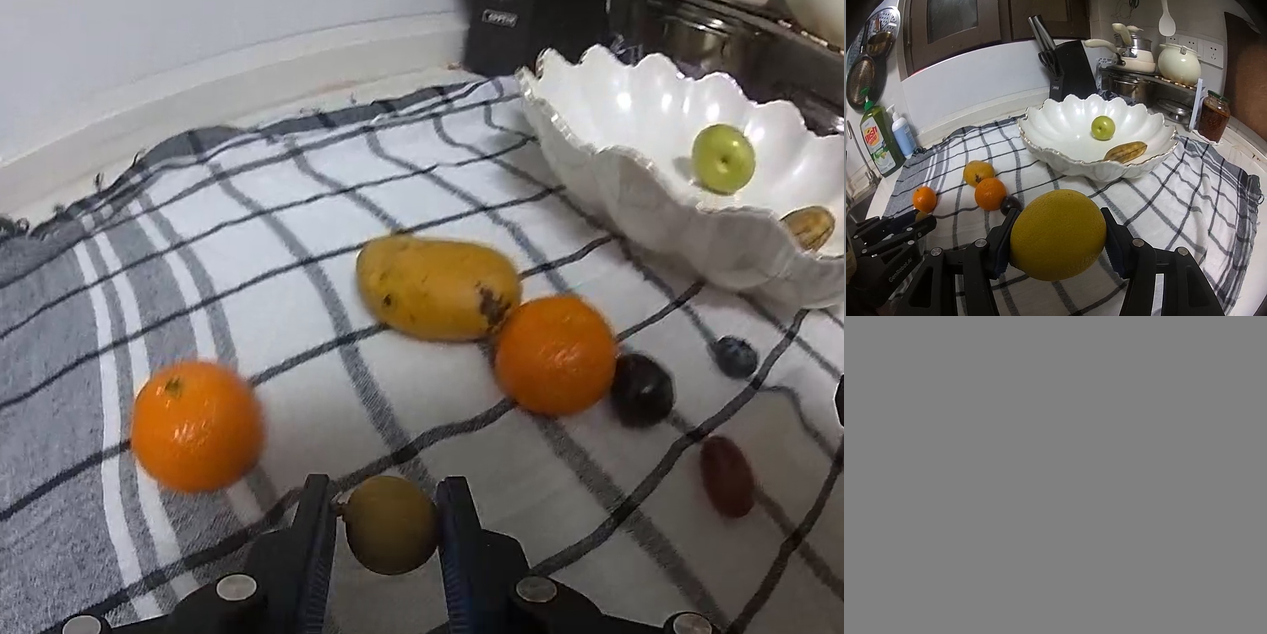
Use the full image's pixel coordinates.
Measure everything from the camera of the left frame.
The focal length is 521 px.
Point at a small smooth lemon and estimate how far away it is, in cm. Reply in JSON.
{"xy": [392, 523], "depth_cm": 10.5}
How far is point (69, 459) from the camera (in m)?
0.18
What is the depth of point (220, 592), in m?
0.07
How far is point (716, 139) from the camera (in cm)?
27.2
